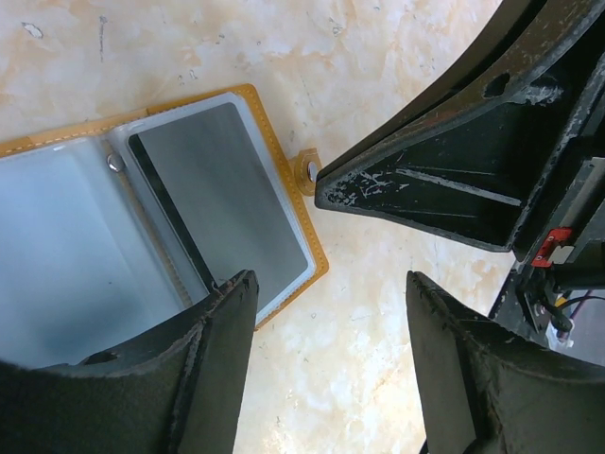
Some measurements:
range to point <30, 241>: 13 centimetres
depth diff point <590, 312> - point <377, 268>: 32 centimetres
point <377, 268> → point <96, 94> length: 18 centimetres
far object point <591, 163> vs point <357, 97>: point <357, 97>
